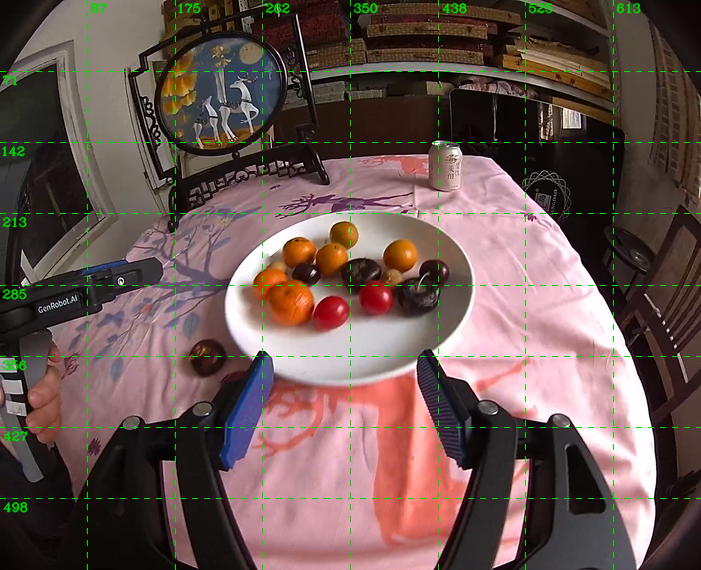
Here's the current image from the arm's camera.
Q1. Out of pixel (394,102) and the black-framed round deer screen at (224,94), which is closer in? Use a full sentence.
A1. Of the black-framed round deer screen at (224,94) and pixel (394,102), the one nearer the lens is the black-framed round deer screen at (224,94).

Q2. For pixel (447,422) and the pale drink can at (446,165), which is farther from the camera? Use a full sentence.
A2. Looking at pixel (447,422) and the pale drink can at (446,165), the one further back is the pale drink can at (446,165).

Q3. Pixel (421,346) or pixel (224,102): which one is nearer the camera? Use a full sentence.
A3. Between pixel (421,346) and pixel (224,102), the one that comes first in depth is pixel (421,346).

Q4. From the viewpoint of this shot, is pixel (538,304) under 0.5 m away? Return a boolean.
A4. True

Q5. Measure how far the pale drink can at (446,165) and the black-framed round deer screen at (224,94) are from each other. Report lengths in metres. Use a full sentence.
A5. The Euclidean distance from the pale drink can at (446,165) to the black-framed round deer screen at (224,94) measures 0.488 m.

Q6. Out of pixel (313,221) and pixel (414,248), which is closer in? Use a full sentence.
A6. Between pixel (313,221) and pixel (414,248), the one closer to the camera is pixel (414,248).

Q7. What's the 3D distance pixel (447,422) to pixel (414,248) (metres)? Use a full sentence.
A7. As the crow flies, pixel (447,422) to pixel (414,248) is 0.227 m.

